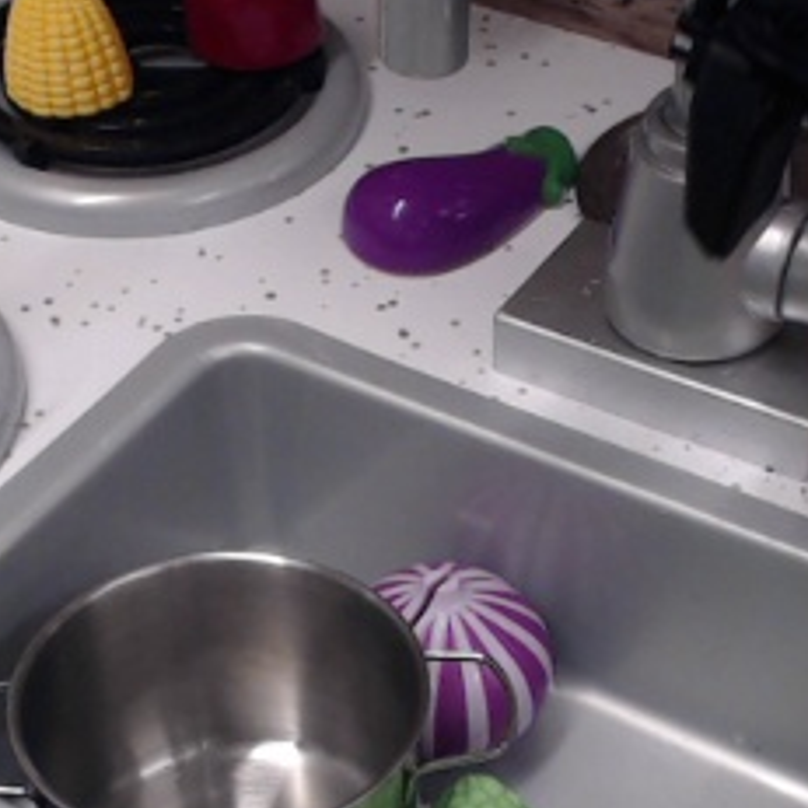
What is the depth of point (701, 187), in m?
0.456
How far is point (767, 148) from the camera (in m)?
0.461
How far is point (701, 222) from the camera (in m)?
0.463
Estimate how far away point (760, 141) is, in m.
0.452
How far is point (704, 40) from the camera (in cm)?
44.2
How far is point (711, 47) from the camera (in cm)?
43.2
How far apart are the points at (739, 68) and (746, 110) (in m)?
0.009
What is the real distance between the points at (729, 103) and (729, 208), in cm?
2.7
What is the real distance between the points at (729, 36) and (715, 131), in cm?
2.0
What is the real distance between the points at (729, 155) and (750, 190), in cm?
2.3
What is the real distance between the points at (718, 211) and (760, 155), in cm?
1.5
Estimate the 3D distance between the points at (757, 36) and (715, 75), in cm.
1.1
